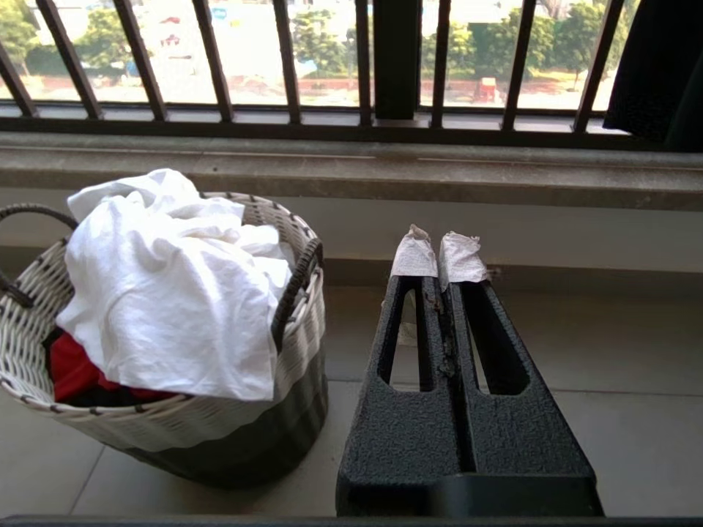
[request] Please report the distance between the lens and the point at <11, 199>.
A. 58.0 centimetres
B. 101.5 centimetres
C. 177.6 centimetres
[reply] B
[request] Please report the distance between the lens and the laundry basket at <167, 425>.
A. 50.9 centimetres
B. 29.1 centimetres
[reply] A
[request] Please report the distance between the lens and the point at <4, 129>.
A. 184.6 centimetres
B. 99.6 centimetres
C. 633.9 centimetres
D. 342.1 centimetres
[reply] B
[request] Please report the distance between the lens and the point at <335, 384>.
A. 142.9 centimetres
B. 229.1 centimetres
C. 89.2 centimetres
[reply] C
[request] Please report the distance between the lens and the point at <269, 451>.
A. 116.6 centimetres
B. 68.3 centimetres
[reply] B
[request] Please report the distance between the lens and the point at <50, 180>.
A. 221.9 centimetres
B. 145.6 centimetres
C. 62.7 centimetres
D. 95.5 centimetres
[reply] D
